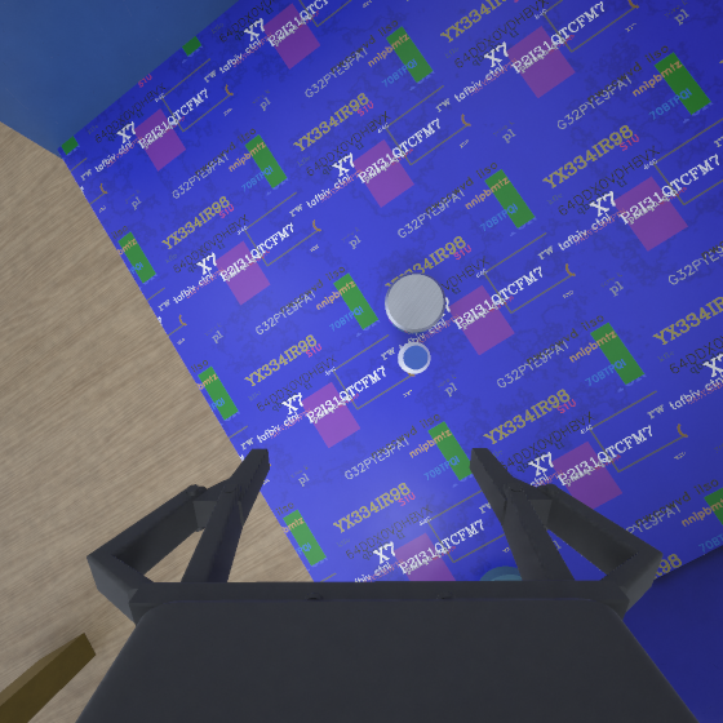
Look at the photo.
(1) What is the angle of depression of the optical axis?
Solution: 84°
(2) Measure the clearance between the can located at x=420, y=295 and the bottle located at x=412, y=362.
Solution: 0.6 inches
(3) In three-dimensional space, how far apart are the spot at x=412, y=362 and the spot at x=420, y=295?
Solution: 4.2 inches
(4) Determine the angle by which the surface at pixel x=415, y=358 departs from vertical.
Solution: 90°
